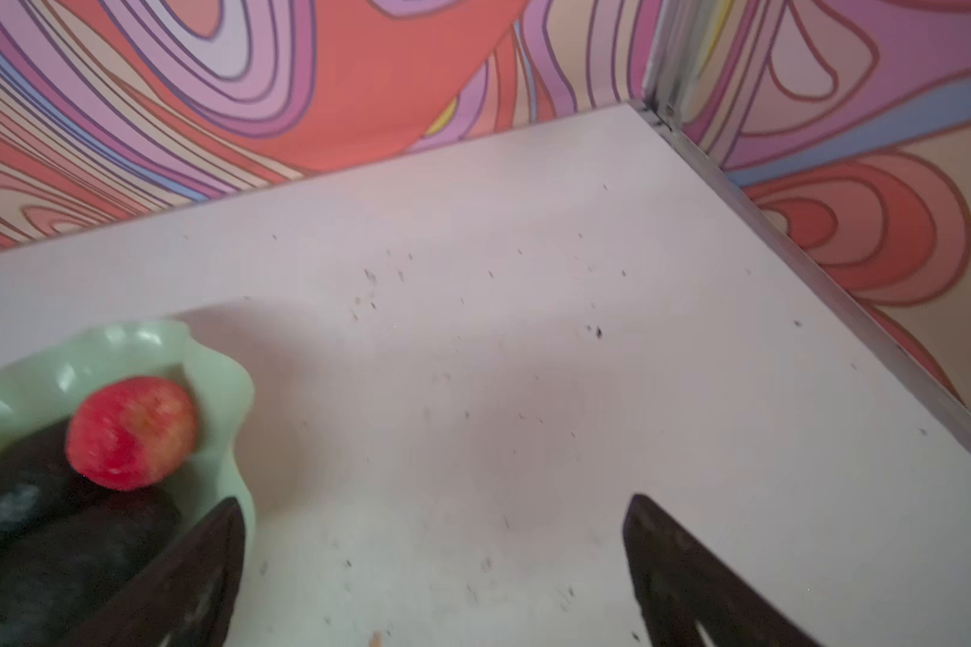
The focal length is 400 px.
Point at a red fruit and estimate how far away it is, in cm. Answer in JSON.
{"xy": [132, 431], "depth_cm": 21.2}
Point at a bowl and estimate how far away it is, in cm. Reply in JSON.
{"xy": [215, 379], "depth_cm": 23.1}
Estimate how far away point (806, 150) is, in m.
0.33
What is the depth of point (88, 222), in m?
0.48
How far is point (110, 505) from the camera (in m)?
0.21
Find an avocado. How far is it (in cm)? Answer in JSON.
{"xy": [63, 546], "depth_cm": 19.2}
